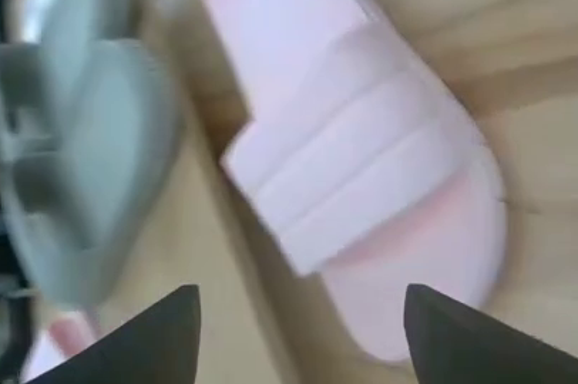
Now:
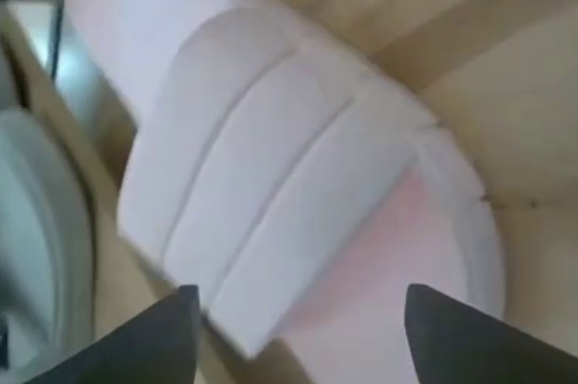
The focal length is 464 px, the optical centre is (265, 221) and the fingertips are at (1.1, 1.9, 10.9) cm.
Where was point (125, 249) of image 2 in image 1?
[206, 177]
